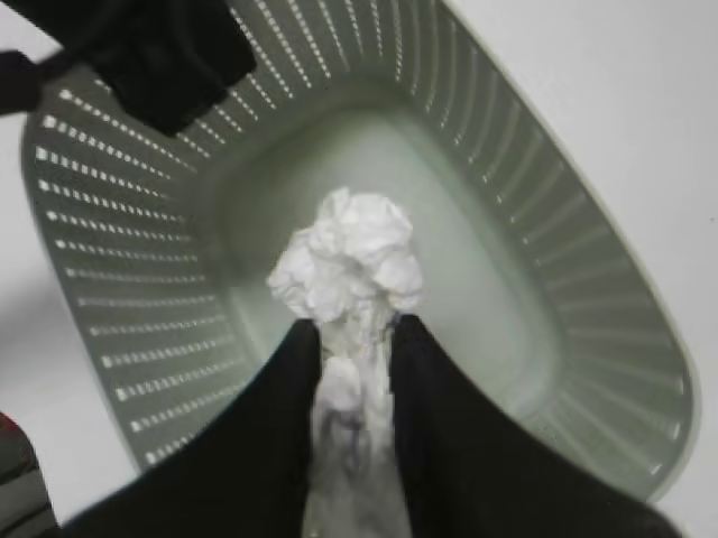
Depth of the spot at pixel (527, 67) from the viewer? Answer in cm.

approx. 32.8 cm

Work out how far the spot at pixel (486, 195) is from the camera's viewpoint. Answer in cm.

approx. 28.1 cm

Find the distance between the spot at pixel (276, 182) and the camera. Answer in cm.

approx. 31.9 cm

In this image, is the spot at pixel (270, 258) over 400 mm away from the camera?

no

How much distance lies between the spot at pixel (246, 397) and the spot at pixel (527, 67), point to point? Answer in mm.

approx. 298 mm

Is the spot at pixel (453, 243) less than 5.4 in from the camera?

no

